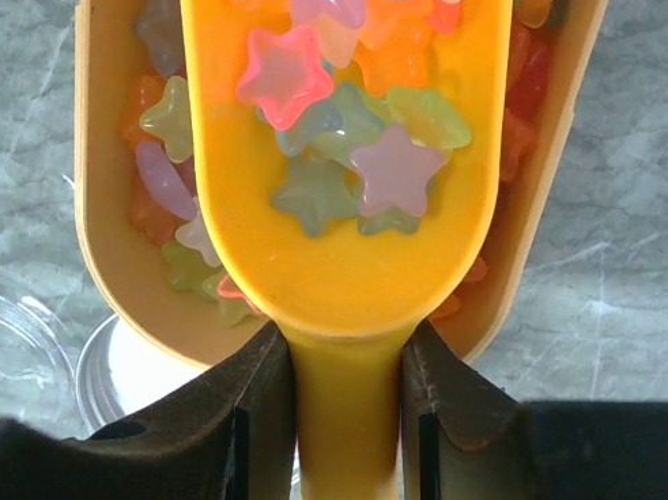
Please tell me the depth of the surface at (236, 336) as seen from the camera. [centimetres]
16.2 centimetres
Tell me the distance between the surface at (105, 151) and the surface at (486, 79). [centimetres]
8.8 centimetres
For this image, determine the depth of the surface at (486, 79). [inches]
4.3 inches
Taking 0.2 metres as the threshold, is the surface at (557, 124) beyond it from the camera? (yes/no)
No
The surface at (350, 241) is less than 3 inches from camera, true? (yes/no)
No
